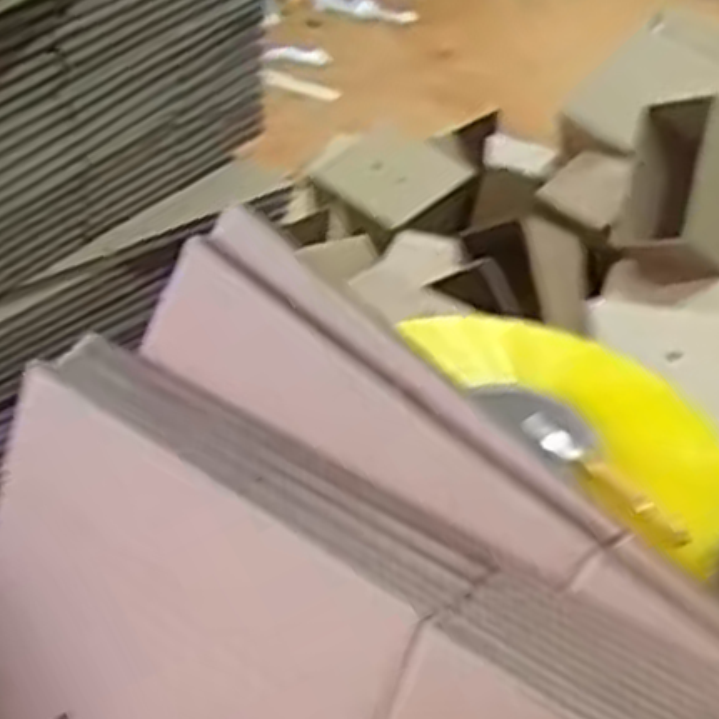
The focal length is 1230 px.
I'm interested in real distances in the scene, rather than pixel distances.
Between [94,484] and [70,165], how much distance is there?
37.7 centimetres

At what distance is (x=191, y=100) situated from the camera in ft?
3.419

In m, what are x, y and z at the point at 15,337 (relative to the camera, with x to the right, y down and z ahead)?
(-0.248, -0.016, 0.872)

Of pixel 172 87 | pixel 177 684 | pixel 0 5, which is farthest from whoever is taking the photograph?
pixel 172 87

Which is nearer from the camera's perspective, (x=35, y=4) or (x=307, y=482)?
(x=307, y=482)

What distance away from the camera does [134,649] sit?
658 mm

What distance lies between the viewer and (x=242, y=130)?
1122 mm

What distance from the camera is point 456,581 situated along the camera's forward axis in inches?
22.85

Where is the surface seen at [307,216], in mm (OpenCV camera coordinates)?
(-113, -312, 2676)

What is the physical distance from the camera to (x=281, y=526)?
1.934 feet

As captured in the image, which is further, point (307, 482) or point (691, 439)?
point (691, 439)

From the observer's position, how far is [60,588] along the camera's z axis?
0.665m

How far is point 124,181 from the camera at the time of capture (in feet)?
3.265

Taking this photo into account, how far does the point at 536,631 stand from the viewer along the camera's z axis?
1.837ft

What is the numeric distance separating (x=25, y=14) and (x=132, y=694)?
459mm

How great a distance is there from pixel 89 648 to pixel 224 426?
0.147 m

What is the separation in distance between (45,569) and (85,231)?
356 millimetres

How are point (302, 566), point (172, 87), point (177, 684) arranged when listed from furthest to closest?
point (172, 87) > point (177, 684) > point (302, 566)

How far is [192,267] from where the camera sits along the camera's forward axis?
0.674 m

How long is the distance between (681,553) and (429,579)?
17.7 centimetres

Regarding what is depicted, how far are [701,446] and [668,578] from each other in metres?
0.295

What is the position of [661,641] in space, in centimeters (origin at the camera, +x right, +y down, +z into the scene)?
(13.0, 12.2, 55.3)
